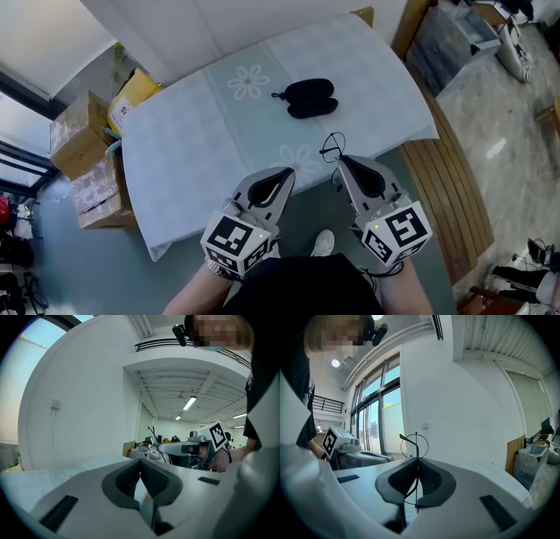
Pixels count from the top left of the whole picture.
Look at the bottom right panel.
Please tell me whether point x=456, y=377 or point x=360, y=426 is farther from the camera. Comparing point x=456, y=377 with point x=360, y=426, the object at greater depth is point x=360, y=426.
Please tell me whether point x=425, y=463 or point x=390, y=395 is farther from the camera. Comparing point x=425, y=463 with point x=390, y=395, the object at greater depth is point x=390, y=395.
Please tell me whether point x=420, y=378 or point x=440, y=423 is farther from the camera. Comparing point x=420, y=378 with point x=440, y=423, the object at greater depth is point x=420, y=378.
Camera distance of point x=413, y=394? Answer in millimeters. The camera sees point x=413, y=394 at a depth of 1109 mm.
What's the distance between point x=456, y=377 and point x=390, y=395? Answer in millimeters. The actual distance between point x=456, y=377 and point x=390, y=395 is close to 1748 mm.
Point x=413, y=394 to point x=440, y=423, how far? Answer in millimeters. The straight-line distance between point x=413, y=394 and point x=440, y=423 is 700 mm.
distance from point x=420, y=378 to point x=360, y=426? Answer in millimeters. Measured in 3D, the distance from point x=420, y=378 to point x=360, y=426 is 2850 mm.
